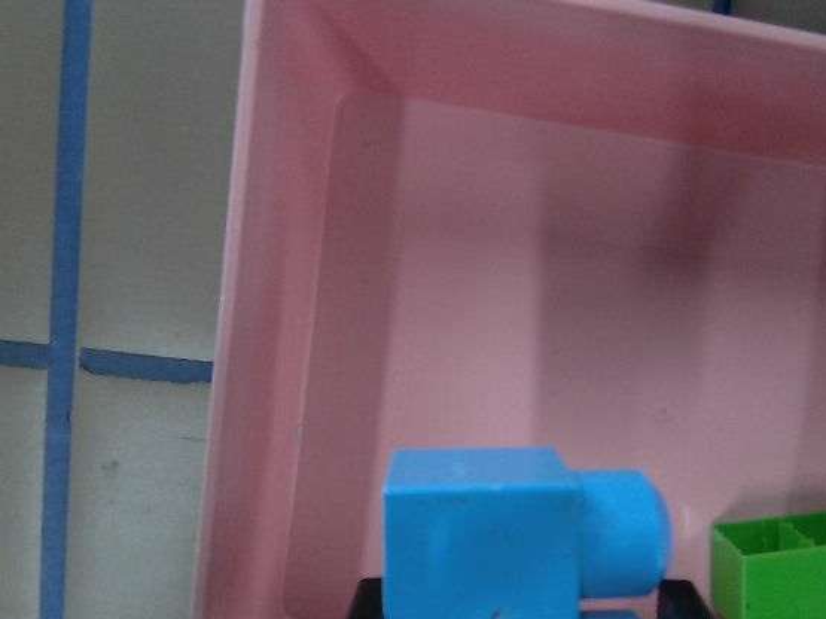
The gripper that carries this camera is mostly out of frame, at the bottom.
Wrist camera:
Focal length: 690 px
- Looking at the image, is the green block at (792, 576) situated on the gripper's left or right?
- Right
